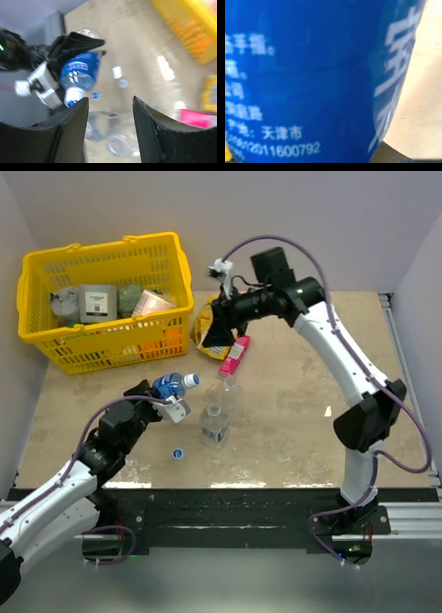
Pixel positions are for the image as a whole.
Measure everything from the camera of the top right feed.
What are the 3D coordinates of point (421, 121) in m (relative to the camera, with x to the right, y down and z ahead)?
(0.111, 0.050, 0.272)

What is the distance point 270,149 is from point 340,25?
1.34 inches

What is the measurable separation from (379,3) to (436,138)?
248 millimetres

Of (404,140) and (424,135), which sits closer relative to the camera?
(424,135)

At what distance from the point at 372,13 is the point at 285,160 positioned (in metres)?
0.041

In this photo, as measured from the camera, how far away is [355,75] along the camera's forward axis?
50 millimetres

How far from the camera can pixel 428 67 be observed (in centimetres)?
27.4

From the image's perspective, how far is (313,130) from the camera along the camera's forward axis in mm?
53

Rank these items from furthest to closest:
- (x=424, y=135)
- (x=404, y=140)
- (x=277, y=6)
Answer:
(x=404, y=140) > (x=424, y=135) > (x=277, y=6)

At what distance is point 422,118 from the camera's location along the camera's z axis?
0.272m

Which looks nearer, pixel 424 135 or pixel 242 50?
pixel 242 50

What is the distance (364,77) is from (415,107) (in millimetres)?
253

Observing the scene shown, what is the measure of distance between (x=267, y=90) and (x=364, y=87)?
2.2 centimetres

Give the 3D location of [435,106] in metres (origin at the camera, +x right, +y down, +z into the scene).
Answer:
(0.122, 0.030, 0.259)

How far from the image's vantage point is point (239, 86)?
0.158 feet

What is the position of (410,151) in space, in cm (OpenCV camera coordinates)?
(9.9, 9.0, 28.0)

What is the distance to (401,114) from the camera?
11.85 inches

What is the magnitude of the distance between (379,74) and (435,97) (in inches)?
9.28

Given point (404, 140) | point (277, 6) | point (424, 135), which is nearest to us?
point (277, 6)

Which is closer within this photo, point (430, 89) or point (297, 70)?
point (297, 70)

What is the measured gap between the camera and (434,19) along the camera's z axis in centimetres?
27.6

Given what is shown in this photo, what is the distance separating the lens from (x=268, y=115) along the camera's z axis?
50 mm

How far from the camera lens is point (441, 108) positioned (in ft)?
0.827
